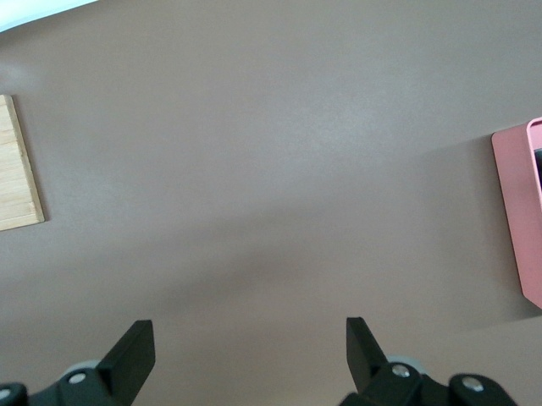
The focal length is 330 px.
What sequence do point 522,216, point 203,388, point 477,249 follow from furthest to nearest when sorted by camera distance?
point 203,388
point 477,249
point 522,216

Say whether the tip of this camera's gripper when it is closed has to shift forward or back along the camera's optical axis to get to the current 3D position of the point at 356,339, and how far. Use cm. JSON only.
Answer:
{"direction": "back", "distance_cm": 3.2}

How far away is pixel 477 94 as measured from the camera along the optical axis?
55.1cm

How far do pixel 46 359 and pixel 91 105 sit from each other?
50.8 centimetres

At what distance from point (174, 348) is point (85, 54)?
1.870ft

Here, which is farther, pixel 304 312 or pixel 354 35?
pixel 304 312

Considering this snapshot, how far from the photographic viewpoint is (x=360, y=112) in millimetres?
567

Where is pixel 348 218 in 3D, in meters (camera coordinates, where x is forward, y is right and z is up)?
(0.586, 0.135, -0.026)

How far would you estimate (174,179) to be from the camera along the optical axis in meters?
0.598

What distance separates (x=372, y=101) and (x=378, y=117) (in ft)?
0.098

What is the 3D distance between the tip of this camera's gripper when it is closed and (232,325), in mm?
489

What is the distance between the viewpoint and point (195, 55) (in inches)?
22.62

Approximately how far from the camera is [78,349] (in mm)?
641

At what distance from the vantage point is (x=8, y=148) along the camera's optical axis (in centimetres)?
59.4

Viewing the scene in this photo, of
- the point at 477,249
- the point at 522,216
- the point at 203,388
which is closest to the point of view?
the point at 522,216

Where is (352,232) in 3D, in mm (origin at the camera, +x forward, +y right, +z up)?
(588, 143, -50)

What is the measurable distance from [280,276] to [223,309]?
0.127 m

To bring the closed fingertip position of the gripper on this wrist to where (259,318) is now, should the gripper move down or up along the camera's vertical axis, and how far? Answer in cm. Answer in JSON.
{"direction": "down", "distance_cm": 15.4}

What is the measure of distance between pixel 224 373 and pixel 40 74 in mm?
657

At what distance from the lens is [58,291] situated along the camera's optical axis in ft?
2.076

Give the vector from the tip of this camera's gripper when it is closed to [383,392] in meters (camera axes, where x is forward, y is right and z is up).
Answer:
(-0.064, 0.045, 0.002)

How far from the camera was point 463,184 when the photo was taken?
0.567 m

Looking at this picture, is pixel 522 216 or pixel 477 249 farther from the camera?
pixel 477 249

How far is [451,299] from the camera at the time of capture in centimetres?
58.8

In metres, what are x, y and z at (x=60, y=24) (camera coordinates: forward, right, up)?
(0.584, -0.382, 0.323)

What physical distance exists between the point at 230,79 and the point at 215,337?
478mm
